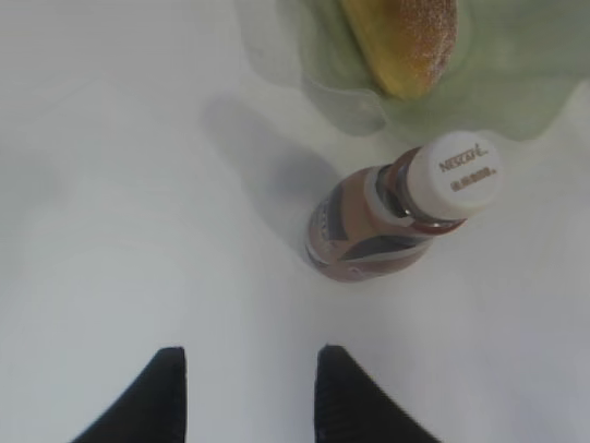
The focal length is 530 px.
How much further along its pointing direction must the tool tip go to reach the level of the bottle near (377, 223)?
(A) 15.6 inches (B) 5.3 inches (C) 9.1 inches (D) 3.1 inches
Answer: B
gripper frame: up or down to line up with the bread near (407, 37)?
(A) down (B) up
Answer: B
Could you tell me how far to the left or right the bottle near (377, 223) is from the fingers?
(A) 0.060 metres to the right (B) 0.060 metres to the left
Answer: A
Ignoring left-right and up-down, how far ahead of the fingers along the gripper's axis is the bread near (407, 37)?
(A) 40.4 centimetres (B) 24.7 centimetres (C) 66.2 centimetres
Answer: B
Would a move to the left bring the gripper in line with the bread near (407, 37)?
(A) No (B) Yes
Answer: A
